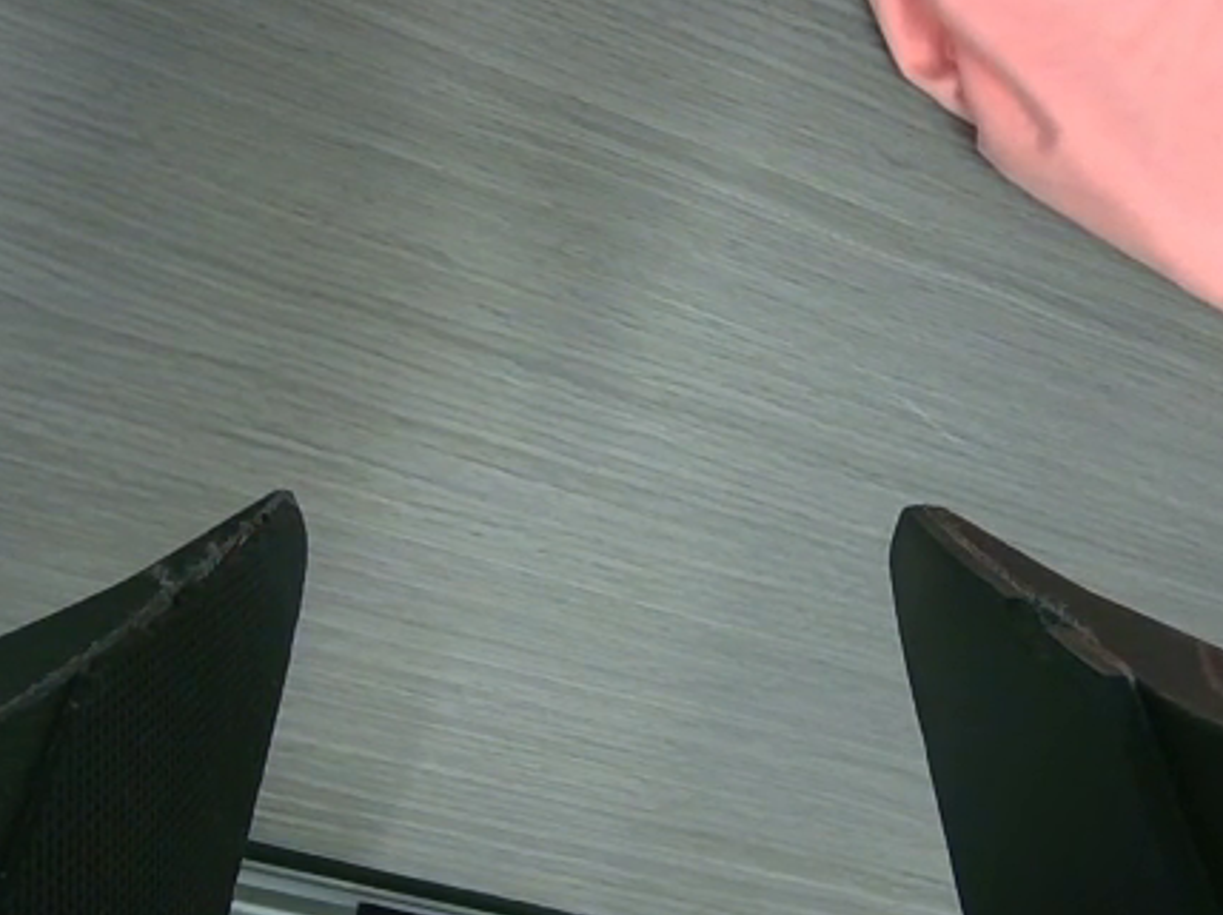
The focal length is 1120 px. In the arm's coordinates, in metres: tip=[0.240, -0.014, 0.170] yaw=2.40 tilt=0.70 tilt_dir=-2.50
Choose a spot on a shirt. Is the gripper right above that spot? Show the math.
Shirt: pixel (1201, 7)
Where the gripper would land: (523, 338)
Gap right in the picture ≈ 0.184 m
Gap up in the picture ≈ 0.088 m
Picture right, in the arm's axes = (cos(yaw), sin(yaw)) = (cos(2.40), sin(2.40)) = (-0.737, 0.675)
Picture up, in the arm's axes = (-sin(yaw), cos(yaw)) = (-0.675, -0.737)
Move = gap right × picture right + gap up × picture up = 0.184 × (-0.737, 0.675) + 0.088 × (-0.675, -0.737) = (-0.195, 0.059) m
Goal = tip + move = (0.240, -0.014) + (-0.195, 0.059) = (0.045, 0.045) m
Length of the move = √((-0.195)² + 0.059²) = 0.204 m
Lined up (within 0.02 m)? 0.204 ≥ 0.02, so no
